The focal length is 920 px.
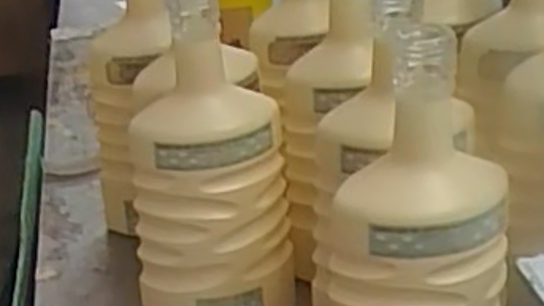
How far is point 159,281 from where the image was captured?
0.62m

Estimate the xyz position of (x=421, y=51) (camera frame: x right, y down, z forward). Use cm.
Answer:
(7.5, -5.1, 47.5)

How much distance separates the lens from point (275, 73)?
73.0 cm

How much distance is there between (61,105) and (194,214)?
459 mm

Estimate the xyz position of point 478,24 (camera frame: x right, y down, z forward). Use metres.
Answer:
(0.155, -0.097, 0.712)

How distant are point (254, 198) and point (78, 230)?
24.1 cm

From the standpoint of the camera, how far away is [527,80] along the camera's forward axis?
64.0cm

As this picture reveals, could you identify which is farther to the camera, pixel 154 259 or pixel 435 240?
pixel 154 259

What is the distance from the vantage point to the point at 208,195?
1.926ft

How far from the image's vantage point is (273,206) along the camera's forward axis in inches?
24.57

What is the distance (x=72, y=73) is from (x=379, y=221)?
2.255 ft

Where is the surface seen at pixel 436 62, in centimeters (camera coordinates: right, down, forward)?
(8.2, -4.5, 46.9)

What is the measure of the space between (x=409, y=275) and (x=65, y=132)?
1.828ft

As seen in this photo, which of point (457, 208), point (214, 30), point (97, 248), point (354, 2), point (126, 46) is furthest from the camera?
point (97, 248)

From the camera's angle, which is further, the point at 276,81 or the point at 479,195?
the point at 276,81

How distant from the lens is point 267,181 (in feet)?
1.99

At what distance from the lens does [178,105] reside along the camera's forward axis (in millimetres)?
574

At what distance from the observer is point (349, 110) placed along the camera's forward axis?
0.58 m

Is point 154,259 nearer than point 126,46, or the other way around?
point 154,259

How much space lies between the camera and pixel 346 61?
2.093ft

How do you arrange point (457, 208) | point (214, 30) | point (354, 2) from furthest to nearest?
point (354, 2), point (214, 30), point (457, 208)

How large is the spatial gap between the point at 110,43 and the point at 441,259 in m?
0.33

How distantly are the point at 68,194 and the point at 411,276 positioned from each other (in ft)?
1.42
